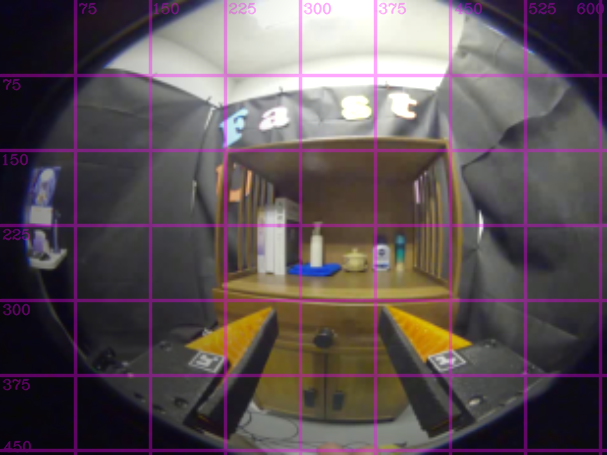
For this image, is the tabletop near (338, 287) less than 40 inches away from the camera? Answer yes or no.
yes

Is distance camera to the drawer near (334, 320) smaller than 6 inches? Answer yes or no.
no

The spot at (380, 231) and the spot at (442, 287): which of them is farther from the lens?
the spot at (380, 231)

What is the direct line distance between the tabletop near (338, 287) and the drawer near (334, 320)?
approx. 4.5 inches

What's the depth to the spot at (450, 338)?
approx. 2.8 inches

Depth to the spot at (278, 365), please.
approx. 14.3 inches

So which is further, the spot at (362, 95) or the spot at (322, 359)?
the spot at (362, 95)

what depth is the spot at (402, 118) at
approx. 36.9 inches

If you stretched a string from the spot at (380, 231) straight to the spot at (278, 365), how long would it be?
approx. 23.0 inches

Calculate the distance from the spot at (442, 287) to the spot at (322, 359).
approx. 12.7 inches

